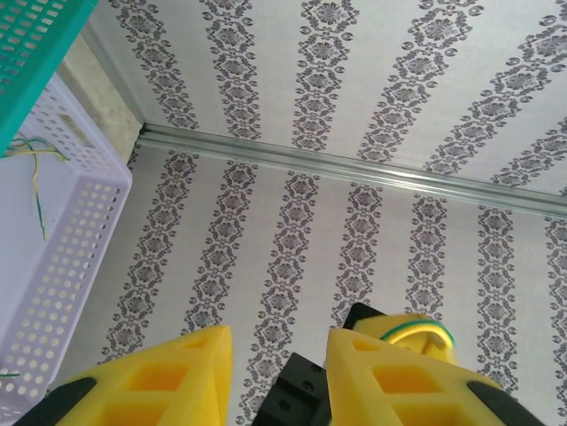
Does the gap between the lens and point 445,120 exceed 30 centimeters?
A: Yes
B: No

A

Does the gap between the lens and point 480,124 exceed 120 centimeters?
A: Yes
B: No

B

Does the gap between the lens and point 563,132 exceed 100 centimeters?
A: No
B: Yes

A

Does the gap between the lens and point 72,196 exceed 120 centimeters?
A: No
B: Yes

A

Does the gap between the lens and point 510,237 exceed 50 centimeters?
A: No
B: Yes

B

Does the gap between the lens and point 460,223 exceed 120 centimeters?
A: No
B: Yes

A

